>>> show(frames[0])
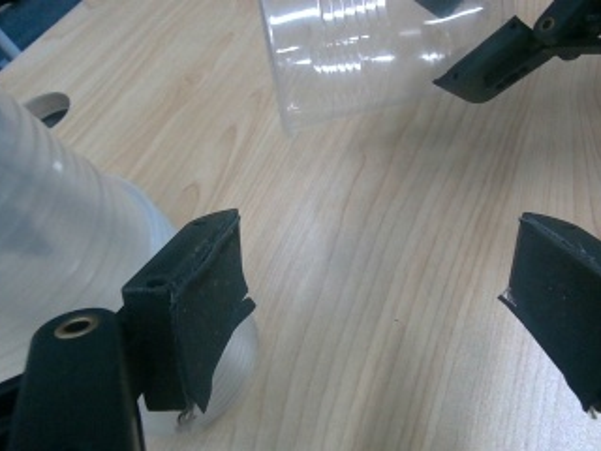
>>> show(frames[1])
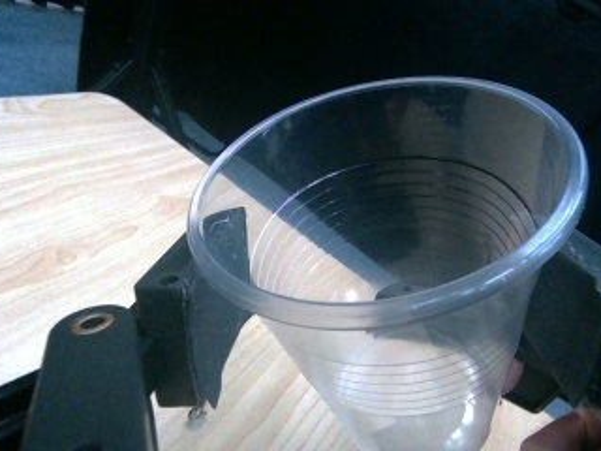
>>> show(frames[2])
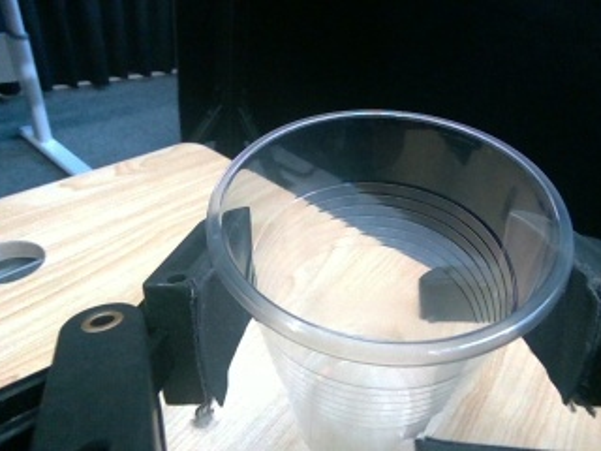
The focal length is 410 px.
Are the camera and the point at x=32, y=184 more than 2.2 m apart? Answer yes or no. no
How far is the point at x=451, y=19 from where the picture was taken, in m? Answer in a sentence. The point at x=451, y=19 sits about 0.833 m away.
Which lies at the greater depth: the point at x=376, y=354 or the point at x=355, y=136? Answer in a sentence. The point at x=355, y=136 is farther.
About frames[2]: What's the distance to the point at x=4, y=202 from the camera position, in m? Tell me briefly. 0.389 m.
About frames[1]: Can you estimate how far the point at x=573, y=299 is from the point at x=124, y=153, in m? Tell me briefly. Somewhere around 0.405 m.
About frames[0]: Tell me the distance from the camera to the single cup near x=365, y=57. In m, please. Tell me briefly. Roughly 0.170 m from the viewpoint.
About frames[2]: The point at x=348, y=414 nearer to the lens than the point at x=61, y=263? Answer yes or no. yes
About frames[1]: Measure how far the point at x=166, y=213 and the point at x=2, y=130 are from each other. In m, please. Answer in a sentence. That's roughly 0.149 m.
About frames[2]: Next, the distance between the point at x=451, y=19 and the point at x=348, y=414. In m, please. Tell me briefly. About 0.942 m, straight-line.
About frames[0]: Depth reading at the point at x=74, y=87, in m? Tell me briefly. Roughly 0.343 m.
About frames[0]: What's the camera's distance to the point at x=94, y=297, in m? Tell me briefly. Looks like 0.102 m.
